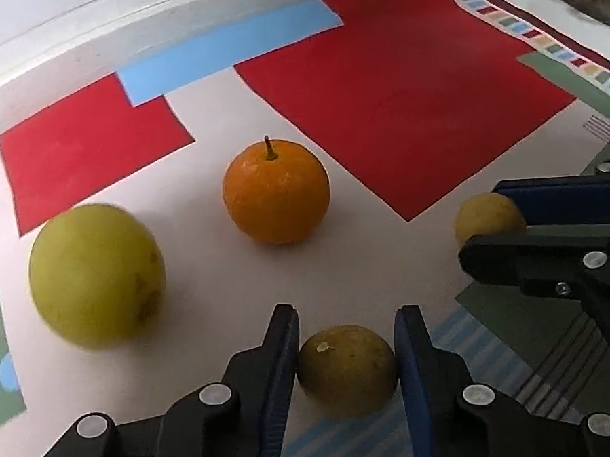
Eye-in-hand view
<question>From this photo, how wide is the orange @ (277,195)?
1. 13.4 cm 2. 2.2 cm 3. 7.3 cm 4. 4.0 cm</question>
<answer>4</answer>
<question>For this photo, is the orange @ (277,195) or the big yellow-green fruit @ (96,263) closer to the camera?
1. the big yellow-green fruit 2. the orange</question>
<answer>1</answer>
